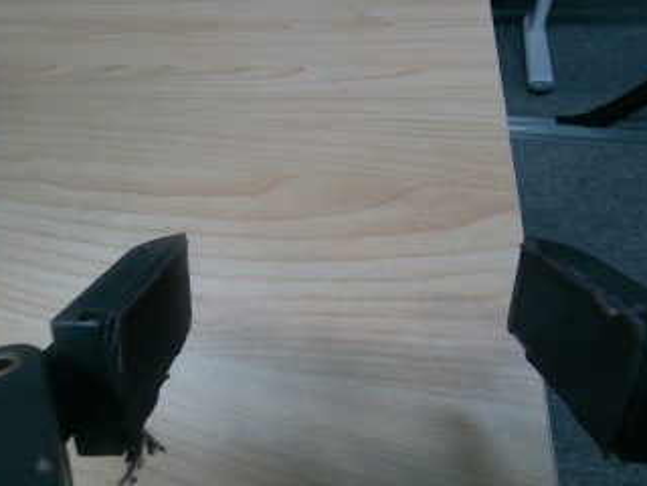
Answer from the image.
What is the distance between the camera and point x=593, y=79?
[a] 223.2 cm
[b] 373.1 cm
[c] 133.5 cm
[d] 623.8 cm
c
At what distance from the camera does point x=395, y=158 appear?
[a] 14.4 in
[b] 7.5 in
b
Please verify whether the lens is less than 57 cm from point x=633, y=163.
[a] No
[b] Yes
a
